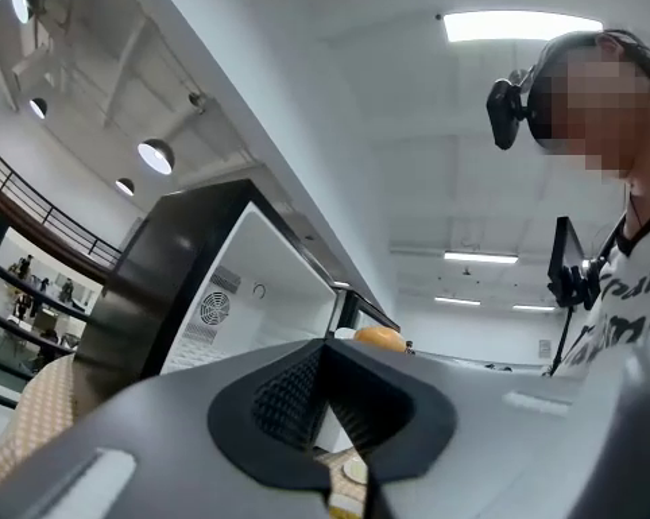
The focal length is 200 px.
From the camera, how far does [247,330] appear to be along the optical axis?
0.564 m

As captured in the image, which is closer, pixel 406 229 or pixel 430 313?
pixel 406 229

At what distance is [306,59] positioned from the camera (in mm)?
1425

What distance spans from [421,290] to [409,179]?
4434mm

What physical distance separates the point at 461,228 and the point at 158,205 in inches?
181.52

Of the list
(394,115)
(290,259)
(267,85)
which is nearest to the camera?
(290,259)

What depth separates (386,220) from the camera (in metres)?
4.235

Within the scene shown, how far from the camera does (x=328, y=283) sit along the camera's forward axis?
0.518 metres

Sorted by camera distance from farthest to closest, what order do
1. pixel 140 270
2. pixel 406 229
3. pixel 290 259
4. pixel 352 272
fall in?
pixel 406 229
pixel 352 272
pixel 290 259
pixel 140 270

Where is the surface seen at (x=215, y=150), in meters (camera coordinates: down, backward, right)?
(-2.147, -3.433, -2.209)

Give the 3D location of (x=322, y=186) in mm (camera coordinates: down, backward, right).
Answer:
(-727, -1943, -22)

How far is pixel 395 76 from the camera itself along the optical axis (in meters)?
1.760

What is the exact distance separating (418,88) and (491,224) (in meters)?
2.946

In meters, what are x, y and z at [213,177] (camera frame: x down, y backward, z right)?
(-1.884, -4.169, -2.607)

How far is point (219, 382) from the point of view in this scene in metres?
0.068

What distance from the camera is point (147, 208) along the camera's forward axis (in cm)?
408.8

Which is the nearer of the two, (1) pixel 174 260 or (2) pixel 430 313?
(1) pixel 174 260

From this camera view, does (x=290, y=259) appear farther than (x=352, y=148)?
No

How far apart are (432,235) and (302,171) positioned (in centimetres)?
363.9

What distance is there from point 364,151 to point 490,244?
11.478ft

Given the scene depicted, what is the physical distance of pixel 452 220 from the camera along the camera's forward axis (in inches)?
140.90

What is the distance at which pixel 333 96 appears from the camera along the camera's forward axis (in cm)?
190.3

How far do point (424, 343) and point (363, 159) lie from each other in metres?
5.811
